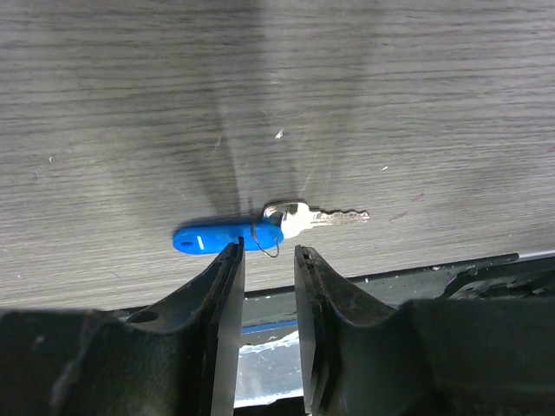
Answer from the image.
* **depth of the spot at pixel column 405, row 28:** 9 cm.
* **d(the spot at pixel column 115, row 308, the spot at pixel column 172, row 198):** 11 cm.
* **the spot at pixel column 249, row 360 depth estimate:** 35 cm.
* **the spot at pixel column 521, row 205 depth value:** 19 cm.
* **z offset the spot at pixel column 310, row 117 from the spot at pixel column 218, row 21:** 3 cm.
* **sensor-to-spot at pixel column 115, row 308 distance:** 20 cm.
* **the spot at pixel column 172, row 198 depth estimate:** 13 cm.
